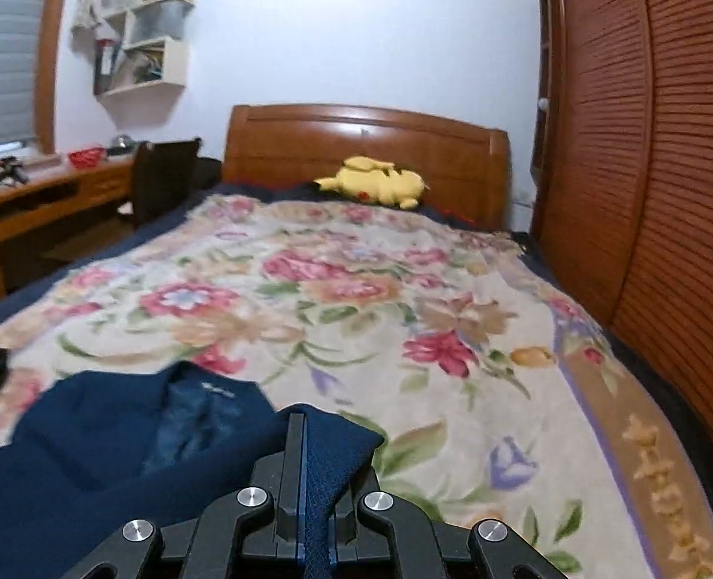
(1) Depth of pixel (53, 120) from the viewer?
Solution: 130 cm.
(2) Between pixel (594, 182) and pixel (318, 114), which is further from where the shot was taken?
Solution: Pixel (318, 114).
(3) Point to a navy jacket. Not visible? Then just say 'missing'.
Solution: (93, 458)
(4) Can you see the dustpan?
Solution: No.
